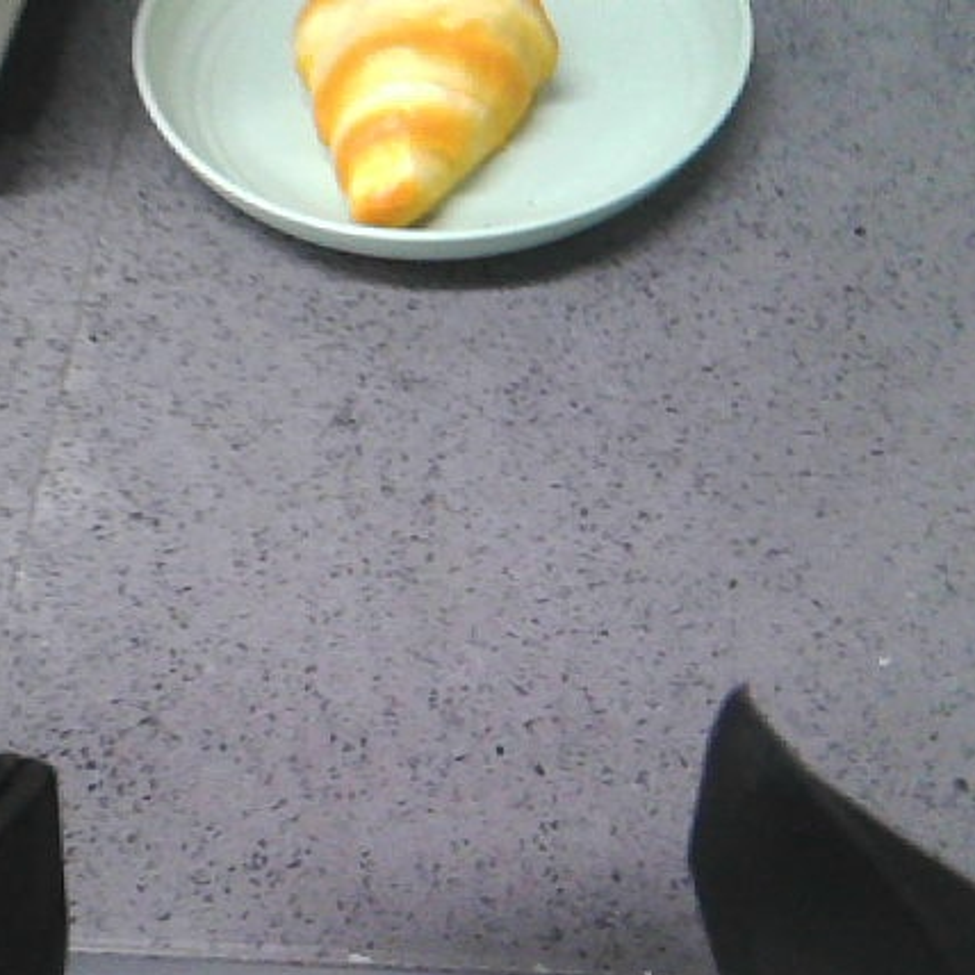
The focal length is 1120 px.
Prompt: Determine whether the gripper fingers lie to the left or right of the bread in image coordinates.
Response: left

Prompt: fingertips short of the bread after moving the gripper 350 mm forward?
Response: no

Prompt: Horizontally in the photo, is the path from the pale green plate at (652, 69) to the bread to the right or to the left?
Response: left

